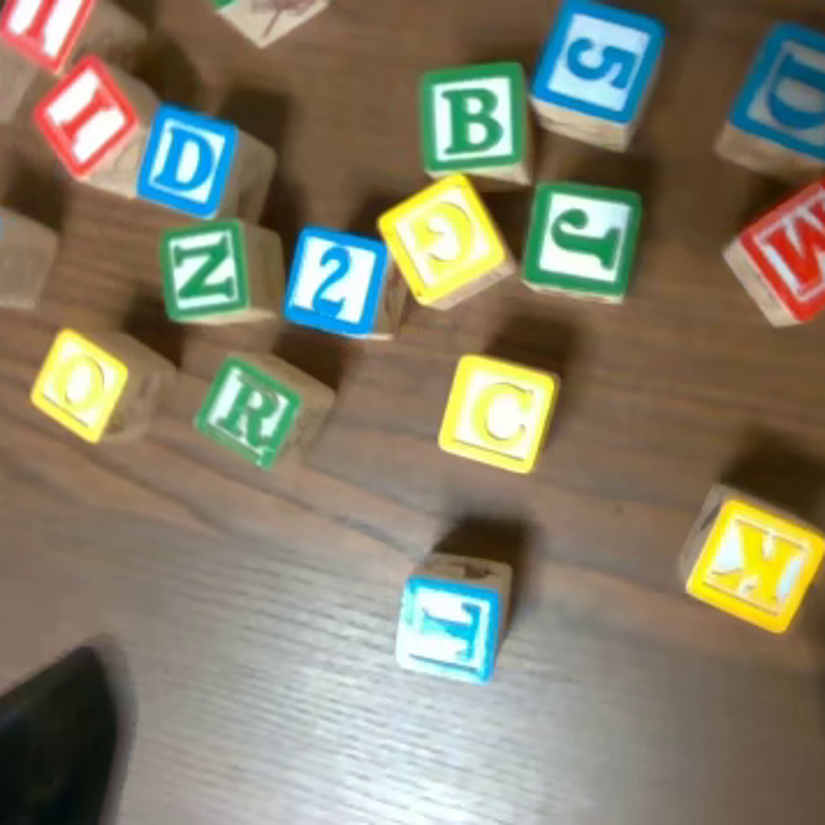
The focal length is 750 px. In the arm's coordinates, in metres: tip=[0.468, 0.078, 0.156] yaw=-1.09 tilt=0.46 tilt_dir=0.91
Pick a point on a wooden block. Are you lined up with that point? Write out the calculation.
Wooden block: at (457, 587)
Going straight down, the gripper lands at: (551, 511)
Gap right in the image ≈ -0.025 m
Gap up in the image ≈ -0.021 m
Image right, in the arm's axes = (cos(yaw), sin(yaw)) = (cos(-1.09), sin(-1.09)) = (0.462, -0.887)
Image up, in the arm's axes = (-sin(yaw), cos(yaw)) = (0.887, 0.462)
Move = gap right × image right + gap up × image up = -0.025 × (0.462, -0.887) + (-0.021) × (0.887, 0.462) = (-0.030, 0.012) m
Target = tip + move = (0.468, 0.078) + (-0.030, 0.012) = (0.438, 0.090) m
Distance to move = √((-0.030)² + 0.012²) = 0.032 m
Lined up (within 0.02 m)? 0.032 ≥ 0.02, so no
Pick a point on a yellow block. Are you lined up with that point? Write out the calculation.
Yellow block: at (499, 406)
Going straight down, the gripper lands at: (551, 511)
Gap right in the image ≈ -0.013 m
Gap up in the image ≈ 0.035 m
Image right, in the arm's axes = (cos(yaw), sin(yaw)) = (cos(-1.09), sin(-1.09)) = (0.462, -0.887)
Image up, in the arm's axes = (-sin(yaw), cos(yaw)) = (0.887, 0.462)
Move = gap right × image right + gap up × image up = -0.013 × (0.462, -0.887) + 0.035 × (0.887, 0.462) = (0.025, 0.028) m
Target = tip + move = (0.468, 0.078) + (0.025, 0.028) = (0.493, 0.106) m
Distance to move = √(0.025² + 0.028²) = 0.038 m
Lined up (within 0.02 m)? 0.038 ≥ 0.02, so no
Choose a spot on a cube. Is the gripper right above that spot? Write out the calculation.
Cube: at (752, 552)
Going straight down, the gripper lands at: (551, 511)
Gap right in the image ≈ 0.059 m
Gap up in the image ≈ -0.006 m
Image right, in the arm's axes = (cos(yaw), sin(yaw)) = (cos(-1.09), sin(-1.09)) = (0.462, -0.887)
Image up, in the arm's axes = (-sin(yaw), cos(yaw)) = (0.887, 0.462)
Move = gap right × image right + gap up × image up = 0.059 × (0.462, -0.887) + (-0.006) × (0.887, 0.462) = (0.022, -0.055) m
Target = tip + move = (0.468, 0.078) + (0.022, -0.055) = (0.490, 0.023) m
Distance to move = √(0.022² + (-0.055)²) = 0.059 m
Lined up (within 0.02 m)? 0.059 ≥ 0.02, so no
